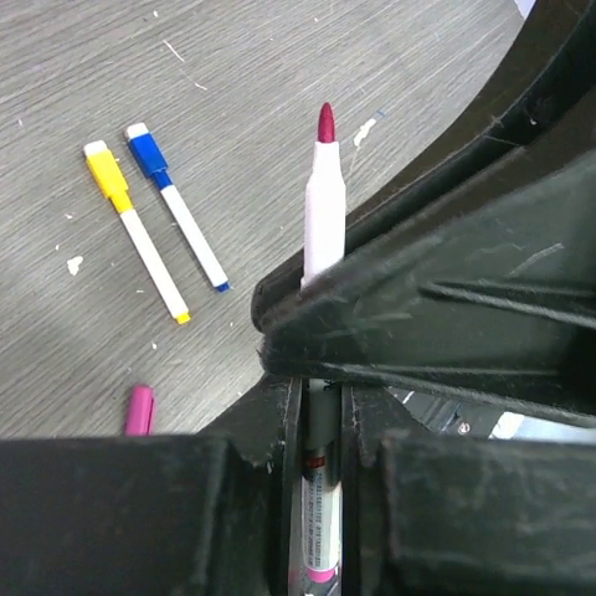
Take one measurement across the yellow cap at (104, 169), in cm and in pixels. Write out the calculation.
Real span ~ 4.0 cm
Edge pixels: (92, 143), (125, 210)
Span in pixels = sqrt((125 - 92)**2 + (210 - 143)**2) = 75 px
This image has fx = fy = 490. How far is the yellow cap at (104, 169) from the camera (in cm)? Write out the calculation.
Distance = focal length * real span / span in pixels = 490 * 4.0 / 75 = 26.1 cm
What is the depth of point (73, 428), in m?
0.260
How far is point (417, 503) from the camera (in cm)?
3.8
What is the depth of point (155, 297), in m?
0.290
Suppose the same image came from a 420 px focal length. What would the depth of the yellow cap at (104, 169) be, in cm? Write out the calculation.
Distance = focal length * real span / span in pixels = 420 * 4.0 / 75 = 22.4 cm
